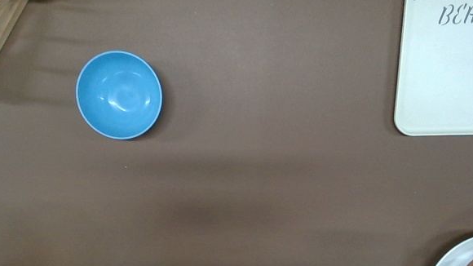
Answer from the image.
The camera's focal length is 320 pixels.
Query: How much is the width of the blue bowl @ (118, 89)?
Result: 5.3 inches
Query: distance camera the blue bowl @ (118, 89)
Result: 20.9 inches
